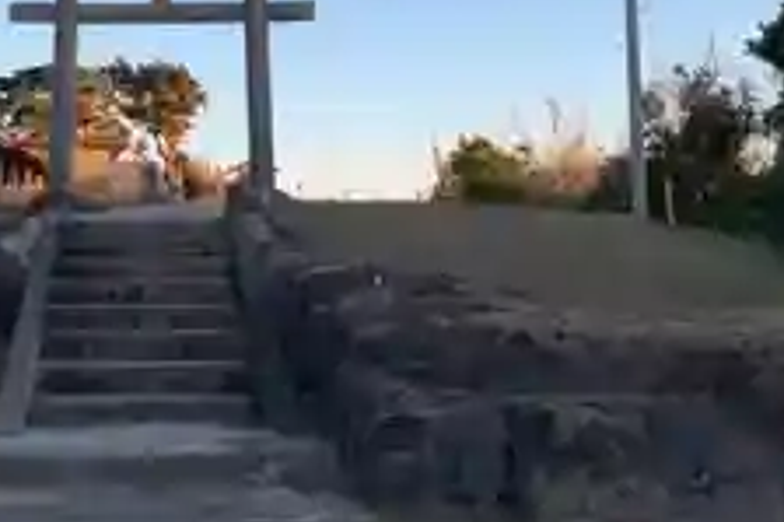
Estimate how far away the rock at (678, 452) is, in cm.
641.8
